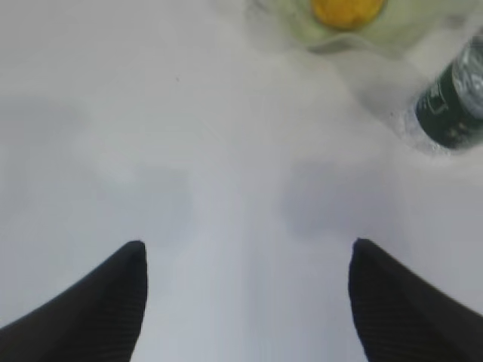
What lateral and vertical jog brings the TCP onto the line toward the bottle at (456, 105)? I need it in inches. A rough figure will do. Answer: 5 inches to the right, 1 inch up
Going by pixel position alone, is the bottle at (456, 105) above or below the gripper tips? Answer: above
